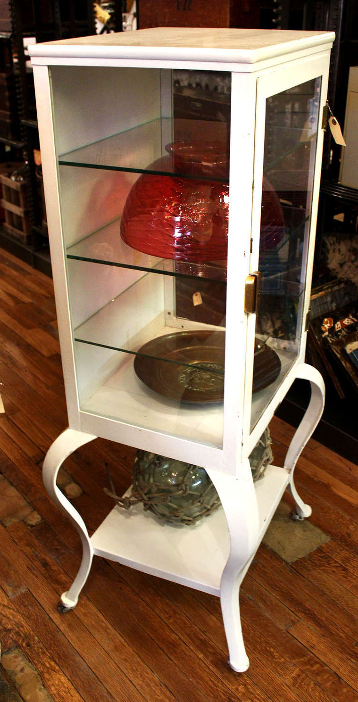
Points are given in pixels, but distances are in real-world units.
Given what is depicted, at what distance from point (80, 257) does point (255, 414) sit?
0.44 m

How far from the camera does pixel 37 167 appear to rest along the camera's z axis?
335 centimetres

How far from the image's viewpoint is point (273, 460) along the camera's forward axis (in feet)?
6.70

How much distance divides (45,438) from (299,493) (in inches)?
33.0

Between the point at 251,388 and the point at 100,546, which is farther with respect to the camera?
the point at 100,546

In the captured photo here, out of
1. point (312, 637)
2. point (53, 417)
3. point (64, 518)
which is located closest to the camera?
point (312, 637)

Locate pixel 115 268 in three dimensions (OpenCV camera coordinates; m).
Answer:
(-0.13, -0.17, 1.33)

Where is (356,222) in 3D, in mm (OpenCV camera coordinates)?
(605, -436, 2250)

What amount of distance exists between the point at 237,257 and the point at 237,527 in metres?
0.52

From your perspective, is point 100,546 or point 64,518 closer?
point 100,546

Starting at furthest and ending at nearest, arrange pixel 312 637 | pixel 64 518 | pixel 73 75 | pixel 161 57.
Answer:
pixel 64 518 > pixel 312 637 > pixel 73 75 > pixel 161 57

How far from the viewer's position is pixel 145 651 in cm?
148

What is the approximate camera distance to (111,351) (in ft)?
4.47

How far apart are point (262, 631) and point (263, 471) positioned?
1.21ft

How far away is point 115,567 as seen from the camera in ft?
5.60

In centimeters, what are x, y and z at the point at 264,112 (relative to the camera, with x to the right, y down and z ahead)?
(13, -35, 98)

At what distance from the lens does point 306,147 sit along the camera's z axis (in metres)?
1.28

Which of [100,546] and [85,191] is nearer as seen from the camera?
[85,191]

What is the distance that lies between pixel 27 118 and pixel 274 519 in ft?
7.65

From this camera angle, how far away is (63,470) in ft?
6.72

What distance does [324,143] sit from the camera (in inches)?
77.2

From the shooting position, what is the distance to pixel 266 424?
1357 mm

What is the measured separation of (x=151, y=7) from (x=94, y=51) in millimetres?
1099
